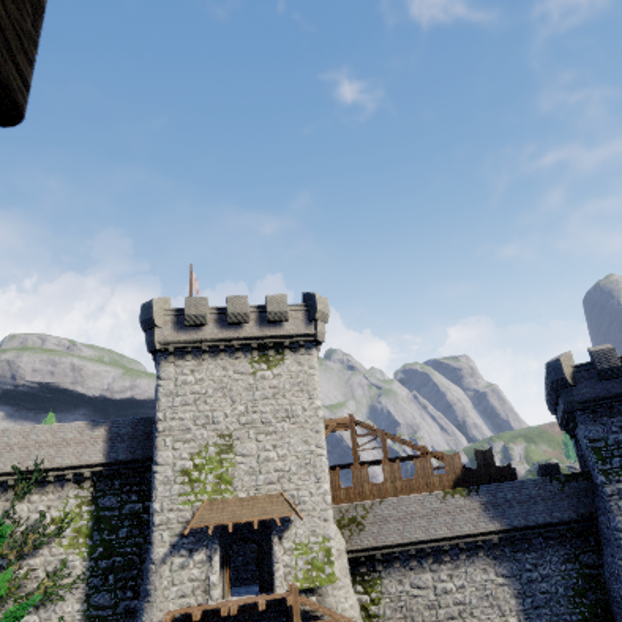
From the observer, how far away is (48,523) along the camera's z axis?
99.1 ft

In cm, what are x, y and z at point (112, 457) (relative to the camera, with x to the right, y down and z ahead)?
(-1172, 875, 3180)

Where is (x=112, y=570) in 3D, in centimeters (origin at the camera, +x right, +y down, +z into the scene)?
(-1094, 1455, 2987)

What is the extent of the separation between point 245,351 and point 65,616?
55.5 feet

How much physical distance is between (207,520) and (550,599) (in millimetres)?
19847

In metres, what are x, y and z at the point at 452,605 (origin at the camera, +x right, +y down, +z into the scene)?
(8.25, 16.94, 28.95)

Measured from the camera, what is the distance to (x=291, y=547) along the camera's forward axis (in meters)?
28.4

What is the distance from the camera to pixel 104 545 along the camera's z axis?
30.3m

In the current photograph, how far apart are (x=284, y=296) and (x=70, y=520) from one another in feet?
58.6

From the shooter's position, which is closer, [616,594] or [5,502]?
[616,594]

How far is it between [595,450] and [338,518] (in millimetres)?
15846

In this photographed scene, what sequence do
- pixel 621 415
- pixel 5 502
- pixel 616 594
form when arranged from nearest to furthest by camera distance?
pixel 616 594 → pixel 621 415 → pixel 5 502

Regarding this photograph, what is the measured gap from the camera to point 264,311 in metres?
33.3

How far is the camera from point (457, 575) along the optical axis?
29.5 metres

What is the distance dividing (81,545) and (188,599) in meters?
7.57

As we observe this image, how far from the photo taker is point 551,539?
29.3 meters

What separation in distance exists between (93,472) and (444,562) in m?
21.6

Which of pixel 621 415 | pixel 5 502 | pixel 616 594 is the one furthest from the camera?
pixel 5 502

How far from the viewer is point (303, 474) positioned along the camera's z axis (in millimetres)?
30003

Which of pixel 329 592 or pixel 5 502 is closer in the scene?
pixel 329 592

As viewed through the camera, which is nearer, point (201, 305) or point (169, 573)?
point (169, 573)

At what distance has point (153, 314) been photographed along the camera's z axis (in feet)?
105

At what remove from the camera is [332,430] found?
122 feet
